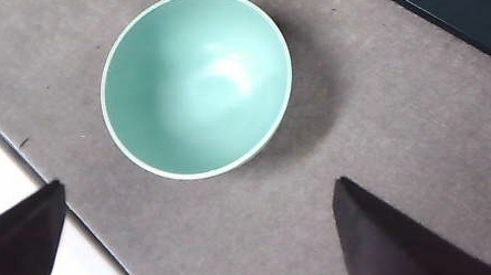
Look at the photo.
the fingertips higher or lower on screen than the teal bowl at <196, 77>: lower
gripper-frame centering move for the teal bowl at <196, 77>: left 2 mm / down 56 mm
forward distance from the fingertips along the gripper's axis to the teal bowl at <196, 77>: 223 mm
